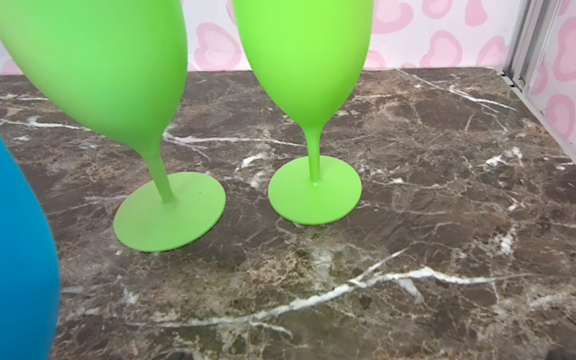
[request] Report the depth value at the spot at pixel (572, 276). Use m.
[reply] roughly 0.205 meters
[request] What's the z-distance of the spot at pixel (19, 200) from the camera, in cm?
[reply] roughly 11.0 centimeters
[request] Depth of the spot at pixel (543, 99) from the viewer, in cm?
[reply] roughly 41.7 centimeters
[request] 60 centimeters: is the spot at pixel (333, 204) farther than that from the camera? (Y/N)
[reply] N
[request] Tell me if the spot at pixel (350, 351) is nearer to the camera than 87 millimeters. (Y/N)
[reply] N
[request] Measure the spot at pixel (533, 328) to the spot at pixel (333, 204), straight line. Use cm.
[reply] roughly 15.2 centimeters
